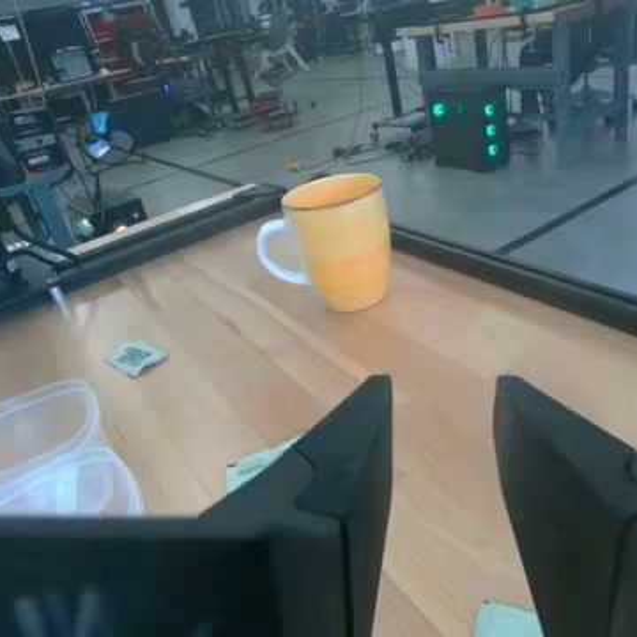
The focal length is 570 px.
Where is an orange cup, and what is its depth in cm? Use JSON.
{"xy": [337, 222], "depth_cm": 46.5}
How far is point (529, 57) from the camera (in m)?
3.577
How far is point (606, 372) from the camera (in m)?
0.380
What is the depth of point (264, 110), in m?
4.598
